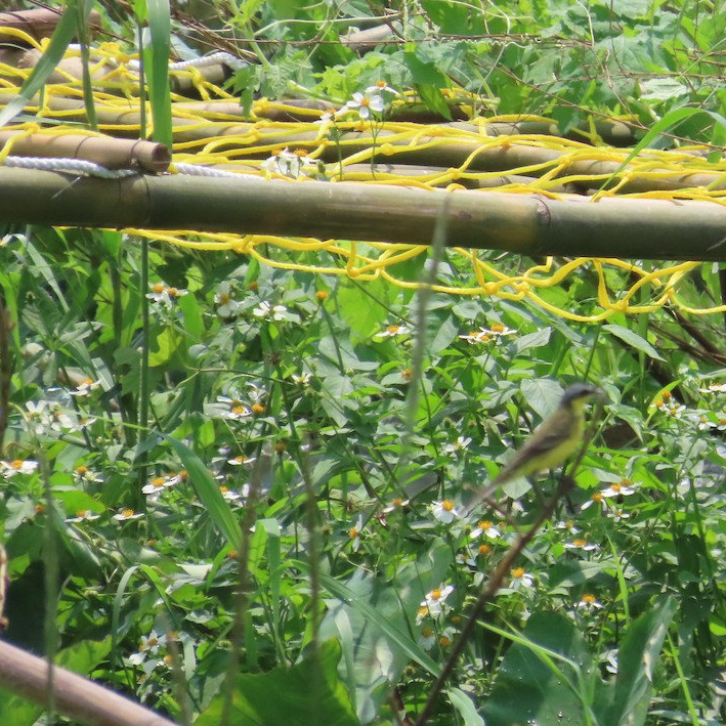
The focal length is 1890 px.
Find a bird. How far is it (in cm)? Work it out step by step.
Pixel: (545, 442)
Edge pixels: (463, 514), (600, 390)
Span in the image = √((600 − 463)² + (514 − 390)²) = 185 px
True span ≈ 14.8 cm
Depth = focal length × true span ÷ span in the image = 1890 × 14.8 ÷ 185 = 151.2 cm
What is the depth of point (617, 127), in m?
2.923
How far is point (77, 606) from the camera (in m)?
2.228
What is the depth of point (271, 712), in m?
1.986
